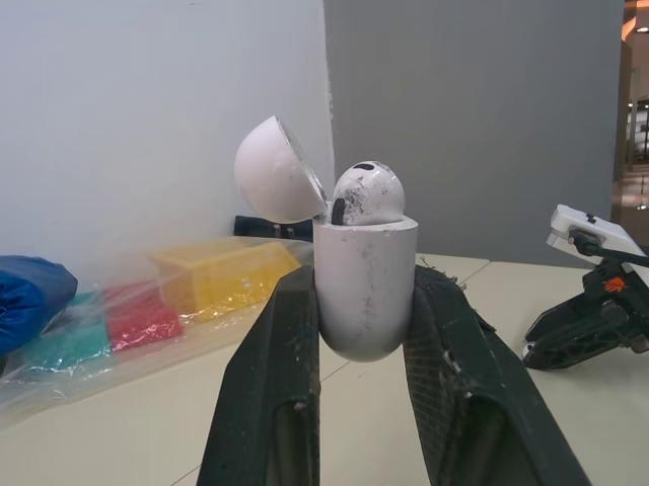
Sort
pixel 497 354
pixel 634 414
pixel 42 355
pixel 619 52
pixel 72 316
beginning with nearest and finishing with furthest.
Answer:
1. pixel 497 354
2. pixel 634 414
3. pixel 42 355
4. pixel 72 316
5. pixel 619 52

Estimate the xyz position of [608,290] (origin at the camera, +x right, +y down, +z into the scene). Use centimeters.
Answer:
(19.8, 3.3, 27.4)

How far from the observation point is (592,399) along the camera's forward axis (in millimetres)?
270

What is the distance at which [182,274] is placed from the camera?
1.550 ft

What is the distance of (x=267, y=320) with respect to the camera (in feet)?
0.237

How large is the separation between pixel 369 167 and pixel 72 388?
1.223ft

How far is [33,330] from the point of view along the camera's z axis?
1.214 feet

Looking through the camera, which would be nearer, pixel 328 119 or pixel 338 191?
pixel 338 191

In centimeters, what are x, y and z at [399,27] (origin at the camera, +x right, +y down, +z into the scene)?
(15.5, -45.5, 83.2)

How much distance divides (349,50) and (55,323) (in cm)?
77.3

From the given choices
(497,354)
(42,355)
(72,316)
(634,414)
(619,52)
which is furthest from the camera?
(619,52)

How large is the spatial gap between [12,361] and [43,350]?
25mm

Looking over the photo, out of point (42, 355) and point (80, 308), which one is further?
point (80, 308)

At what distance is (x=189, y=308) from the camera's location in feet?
1.490

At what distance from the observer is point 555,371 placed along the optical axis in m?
0.309

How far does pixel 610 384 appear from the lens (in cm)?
28.4

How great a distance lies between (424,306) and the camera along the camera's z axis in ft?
0.247

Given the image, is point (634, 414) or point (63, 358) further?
point (63, 358)

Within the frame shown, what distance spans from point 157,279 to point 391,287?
0.487m

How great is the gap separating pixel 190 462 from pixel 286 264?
1.016 ft

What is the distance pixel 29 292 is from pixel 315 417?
1.363ft

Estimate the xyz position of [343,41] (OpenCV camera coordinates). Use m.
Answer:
(0.040, -0.452, 0.881)

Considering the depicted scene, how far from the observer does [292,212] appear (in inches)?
3.08
